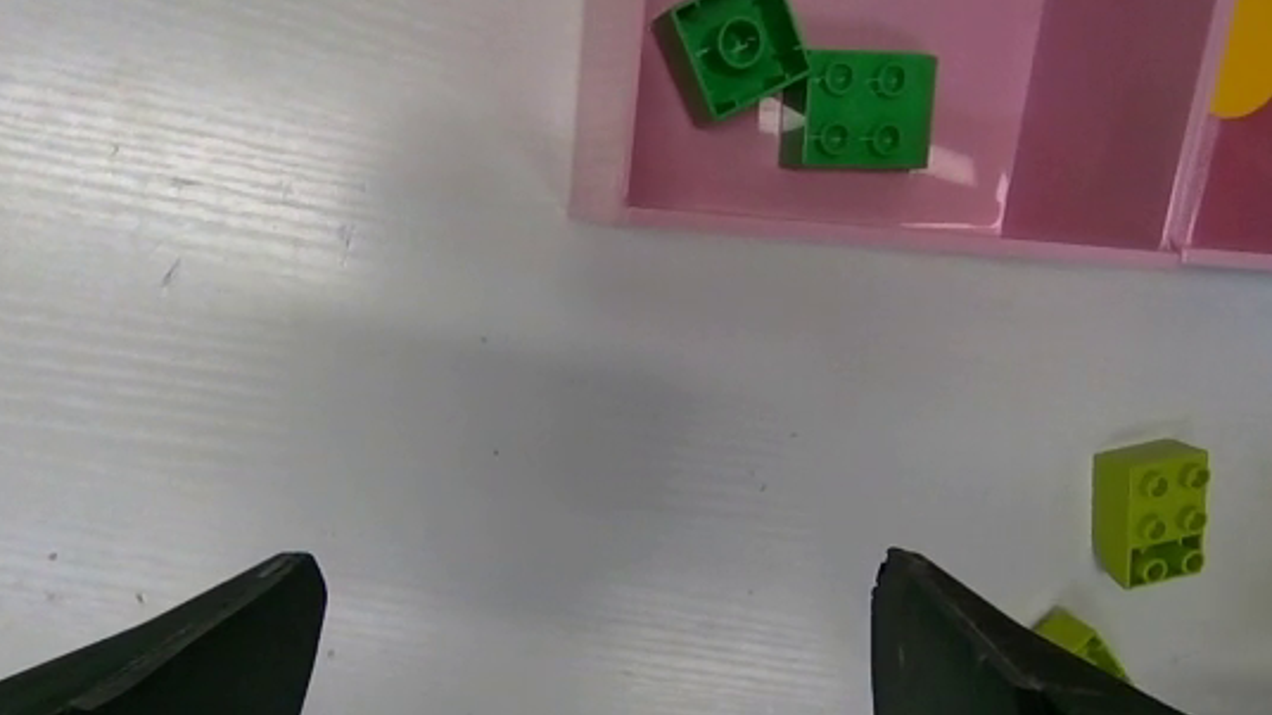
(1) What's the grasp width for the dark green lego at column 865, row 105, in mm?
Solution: Somewhere near 42 mm.
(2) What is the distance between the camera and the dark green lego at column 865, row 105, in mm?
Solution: Roughly 266 mm from the viewpoint.
